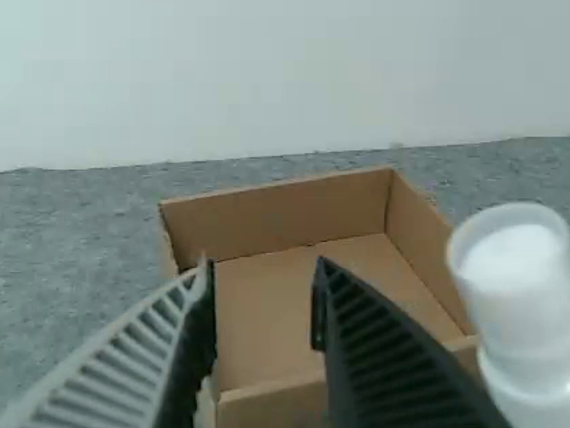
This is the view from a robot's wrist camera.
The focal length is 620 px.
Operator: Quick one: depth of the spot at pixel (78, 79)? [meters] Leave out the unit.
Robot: 0.58
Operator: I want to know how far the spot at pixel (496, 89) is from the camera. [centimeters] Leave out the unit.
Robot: 63
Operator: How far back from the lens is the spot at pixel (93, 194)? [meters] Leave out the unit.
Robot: 0.57
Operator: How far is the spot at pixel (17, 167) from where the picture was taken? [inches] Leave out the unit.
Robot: 25
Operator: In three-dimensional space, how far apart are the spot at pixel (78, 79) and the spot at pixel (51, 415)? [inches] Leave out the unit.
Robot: 21
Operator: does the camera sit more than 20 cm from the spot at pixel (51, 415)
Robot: No.
